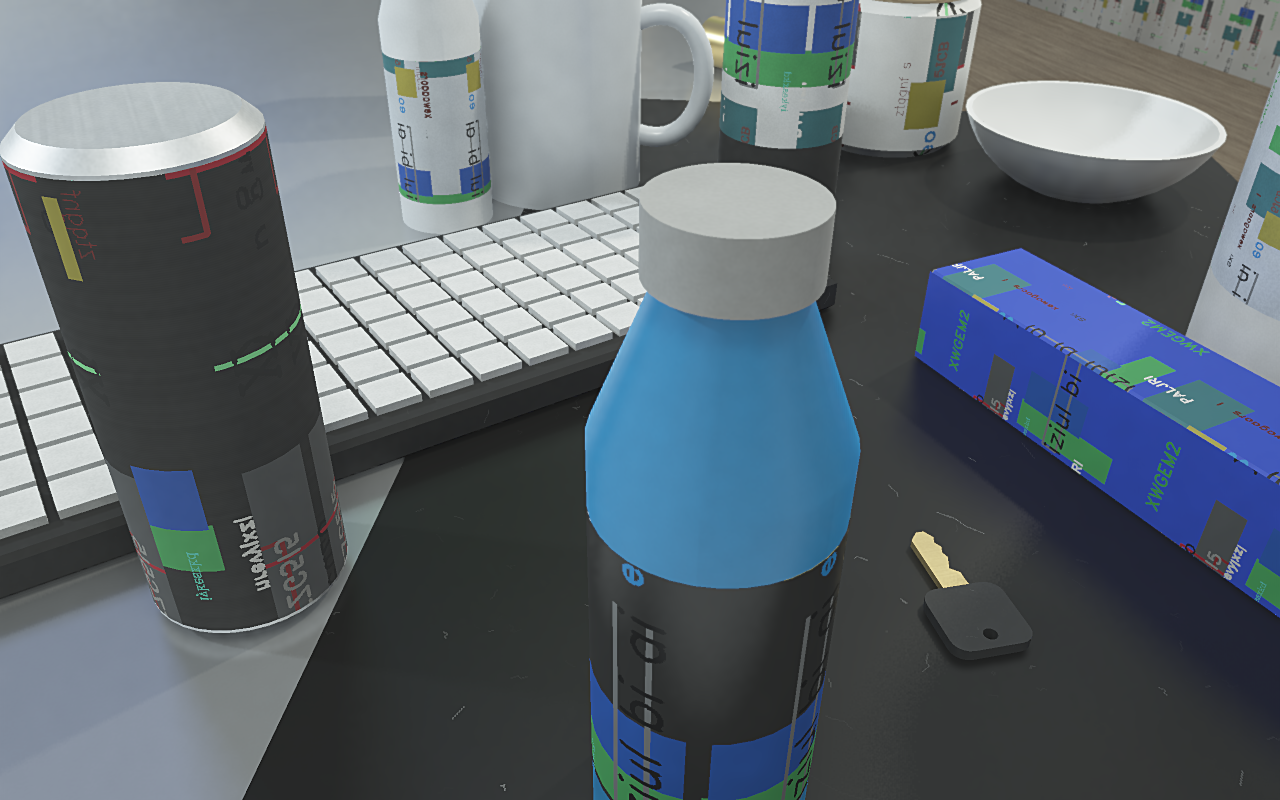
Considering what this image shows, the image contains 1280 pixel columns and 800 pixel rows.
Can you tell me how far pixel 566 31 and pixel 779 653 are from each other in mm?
361

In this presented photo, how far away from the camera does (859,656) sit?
0.889 ft

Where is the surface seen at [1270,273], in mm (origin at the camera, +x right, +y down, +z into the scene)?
(210, -42, 342)

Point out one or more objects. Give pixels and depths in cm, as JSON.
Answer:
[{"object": "bowl", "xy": [1091, 132], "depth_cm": 58.0}, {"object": "bottle", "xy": [718, 495], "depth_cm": 16.1}]

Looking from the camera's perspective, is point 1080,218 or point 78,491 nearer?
point 78,491

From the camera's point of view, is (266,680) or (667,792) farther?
(266,680)

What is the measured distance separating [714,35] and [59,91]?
43.4 cm

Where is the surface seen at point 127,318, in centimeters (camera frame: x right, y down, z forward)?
(-10.9, -1.7, 21.8)

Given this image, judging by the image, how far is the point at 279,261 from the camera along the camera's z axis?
0.237m

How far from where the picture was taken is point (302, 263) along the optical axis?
463 mm

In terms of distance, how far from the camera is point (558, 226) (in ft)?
1.511

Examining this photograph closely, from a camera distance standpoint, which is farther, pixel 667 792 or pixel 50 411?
pixel 50 411

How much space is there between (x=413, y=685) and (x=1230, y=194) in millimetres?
497

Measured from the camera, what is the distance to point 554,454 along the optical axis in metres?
0.344

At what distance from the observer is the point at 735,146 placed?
48.8 centimetres

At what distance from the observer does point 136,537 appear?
26.1 centimetres

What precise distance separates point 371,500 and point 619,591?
6.46 inches

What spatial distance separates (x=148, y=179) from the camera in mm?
204
